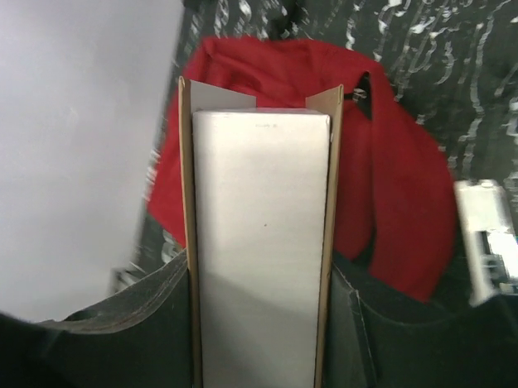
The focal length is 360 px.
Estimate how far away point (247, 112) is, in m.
0.101
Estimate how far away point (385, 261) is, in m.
0.262
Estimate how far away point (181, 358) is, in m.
0.098
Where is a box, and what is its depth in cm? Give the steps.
Pixel: (258, 153)
Endpoints: (187, 237), (331, 245)
Span in pixels = sqrt((331 - 187)**2 + (245 - 237)**2) = 144 px
Real span ~ 4.2 cm
Depth = focal length * real span / span in pixels = 360 * 4.2 / 144 = 10.5 cm
